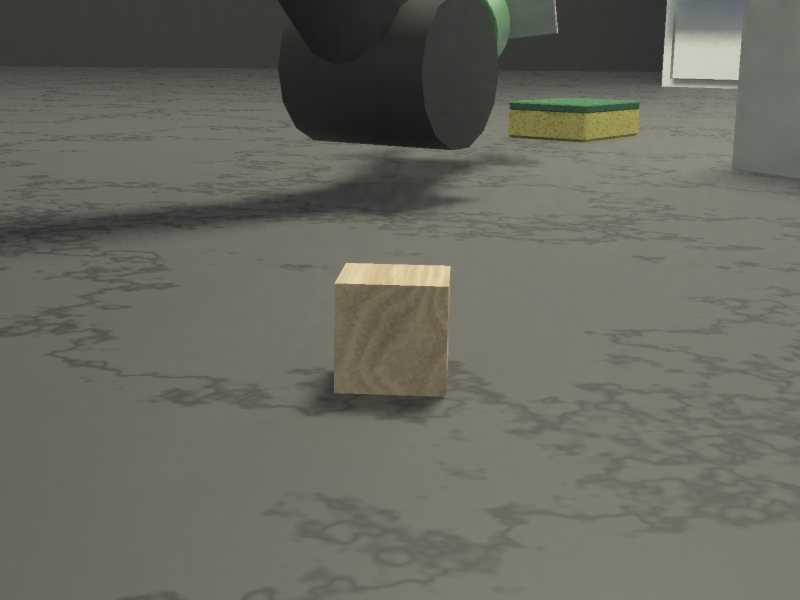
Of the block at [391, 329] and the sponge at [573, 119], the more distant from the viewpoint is the sponge.
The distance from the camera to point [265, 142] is eighty centimetres.
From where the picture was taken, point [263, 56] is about two hundred eighty centimetres away.
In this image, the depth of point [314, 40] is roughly forty-nine centimetres.
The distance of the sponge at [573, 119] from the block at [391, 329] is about sixty-four centimetres.
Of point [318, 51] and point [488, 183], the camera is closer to point [318, 51].
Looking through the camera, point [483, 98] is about fifty-two centimetres away.
